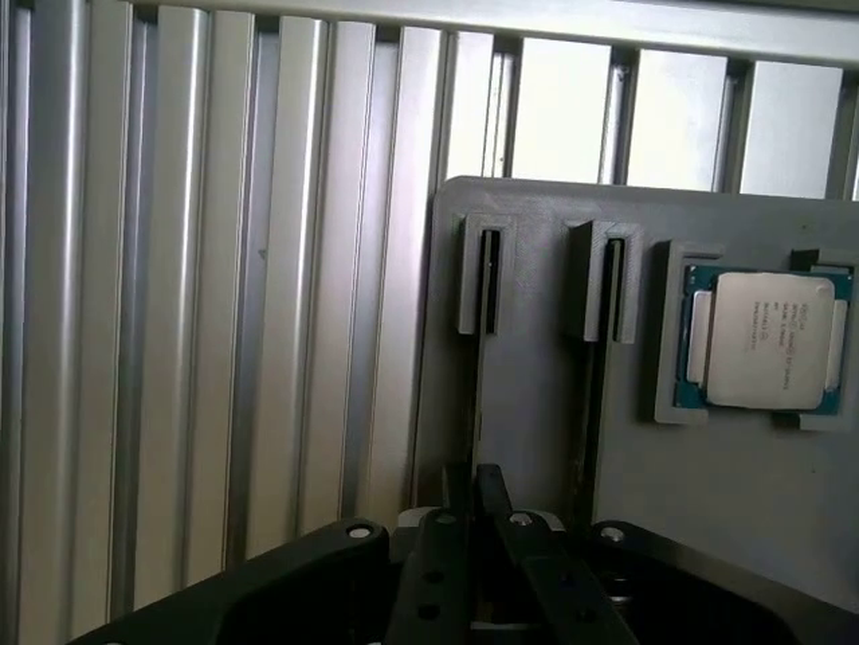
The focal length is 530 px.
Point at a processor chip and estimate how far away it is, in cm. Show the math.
Location: (771, 329)
Edge pixels: (763, 408), (776, 274)
Apparent size = √((776 - 763)² + (408 - 274)²) = 135 px
Real size ≈ 4.2 cm
Distance = focal length × real size / apparent size = 530 × 4.2 / 135 = 16.5 cm
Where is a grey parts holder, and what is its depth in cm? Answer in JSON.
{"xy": [553, 393], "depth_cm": 17.6}
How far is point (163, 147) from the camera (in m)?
0.176
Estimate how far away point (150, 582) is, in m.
0.185
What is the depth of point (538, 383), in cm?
17.6
